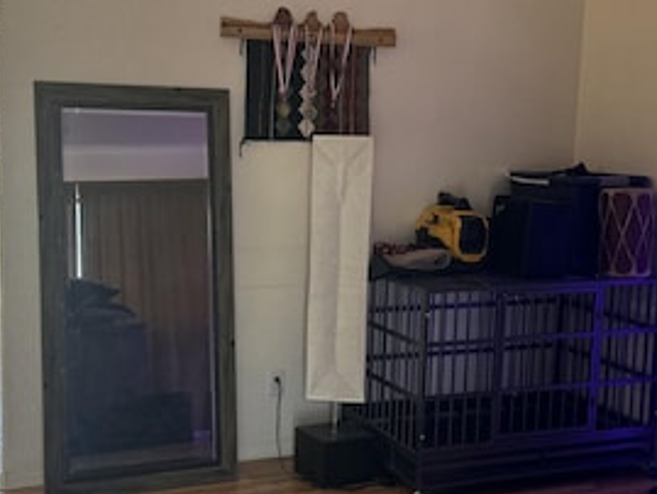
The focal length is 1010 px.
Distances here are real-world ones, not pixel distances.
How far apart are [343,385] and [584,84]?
1.84 m

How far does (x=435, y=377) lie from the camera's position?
4.55m

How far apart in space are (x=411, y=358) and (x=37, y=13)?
2036mm

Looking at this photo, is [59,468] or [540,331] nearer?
[59,468]

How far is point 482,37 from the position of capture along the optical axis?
4.58 metres

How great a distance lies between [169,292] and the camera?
413cm

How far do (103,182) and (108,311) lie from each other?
517 mm

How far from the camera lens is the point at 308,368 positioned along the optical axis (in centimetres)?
432

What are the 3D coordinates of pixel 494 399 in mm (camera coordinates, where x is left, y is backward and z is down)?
(-668, -4033, 613)

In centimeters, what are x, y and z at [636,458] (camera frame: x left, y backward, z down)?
(-133, -433, 91)

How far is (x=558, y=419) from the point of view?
426 centimetres

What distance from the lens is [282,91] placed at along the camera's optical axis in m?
4.22

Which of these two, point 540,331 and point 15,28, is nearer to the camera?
point 15,28

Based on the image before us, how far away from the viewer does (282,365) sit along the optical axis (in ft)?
14.4

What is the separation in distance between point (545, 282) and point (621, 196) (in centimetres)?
48

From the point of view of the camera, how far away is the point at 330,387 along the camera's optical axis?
430cm

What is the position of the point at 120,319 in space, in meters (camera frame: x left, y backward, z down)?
(0.83, -4.06, 0.29)

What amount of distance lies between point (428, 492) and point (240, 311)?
3.53ft

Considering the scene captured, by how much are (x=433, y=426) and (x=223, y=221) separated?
3.93ft

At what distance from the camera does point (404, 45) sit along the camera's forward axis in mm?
4437
